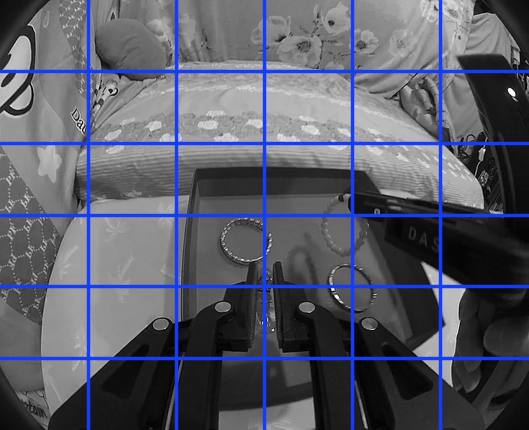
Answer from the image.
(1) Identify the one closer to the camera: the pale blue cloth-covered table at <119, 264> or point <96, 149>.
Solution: pale blue cloth-covered table at <119, 264>
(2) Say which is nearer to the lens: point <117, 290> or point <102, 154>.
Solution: point <117, 290>
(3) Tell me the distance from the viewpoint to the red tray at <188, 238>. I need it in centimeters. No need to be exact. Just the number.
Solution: 18
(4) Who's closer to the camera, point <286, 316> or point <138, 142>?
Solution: point <286, 316>
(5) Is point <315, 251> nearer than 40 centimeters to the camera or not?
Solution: Yes.
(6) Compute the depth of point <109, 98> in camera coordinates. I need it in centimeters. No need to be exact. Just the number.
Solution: 34
